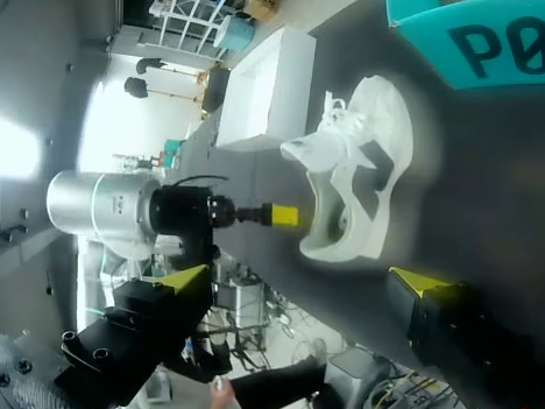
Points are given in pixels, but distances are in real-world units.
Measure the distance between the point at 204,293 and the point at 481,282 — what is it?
0.30 metres

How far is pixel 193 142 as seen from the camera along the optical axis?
1.80m

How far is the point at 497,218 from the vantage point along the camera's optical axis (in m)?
0.20

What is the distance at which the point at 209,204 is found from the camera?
0.960 ft

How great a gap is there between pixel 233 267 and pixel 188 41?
14.166 feet

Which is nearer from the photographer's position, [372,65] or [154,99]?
[372,65]

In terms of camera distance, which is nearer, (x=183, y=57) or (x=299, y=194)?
(x=299, y=194)

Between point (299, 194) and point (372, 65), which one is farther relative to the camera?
point (299, 194)

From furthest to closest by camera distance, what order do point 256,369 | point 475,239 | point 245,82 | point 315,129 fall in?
point 256,369
point 245,82
point 315,129
point 475,239

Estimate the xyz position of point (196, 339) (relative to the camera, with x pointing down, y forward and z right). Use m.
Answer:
(1.209, 1.892, -0.706)

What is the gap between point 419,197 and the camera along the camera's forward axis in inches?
11.62

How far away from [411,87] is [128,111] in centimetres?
479.6

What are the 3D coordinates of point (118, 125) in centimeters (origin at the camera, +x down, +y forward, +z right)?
(-135.1, 372.5, -289.9)

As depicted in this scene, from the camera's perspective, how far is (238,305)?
2027 mm

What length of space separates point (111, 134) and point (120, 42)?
6.307 feet

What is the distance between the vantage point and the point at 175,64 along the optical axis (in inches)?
156.99

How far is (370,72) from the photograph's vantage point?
14.59 inches

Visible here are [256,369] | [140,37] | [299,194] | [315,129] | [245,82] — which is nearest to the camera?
[315,129]

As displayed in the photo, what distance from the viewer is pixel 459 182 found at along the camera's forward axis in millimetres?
243

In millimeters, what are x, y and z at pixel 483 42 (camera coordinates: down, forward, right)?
(-148, 126, 194)

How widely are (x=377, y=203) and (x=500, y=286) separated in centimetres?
21.1

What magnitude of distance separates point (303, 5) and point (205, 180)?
7.045 ft

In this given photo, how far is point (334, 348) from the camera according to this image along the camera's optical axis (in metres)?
1.41
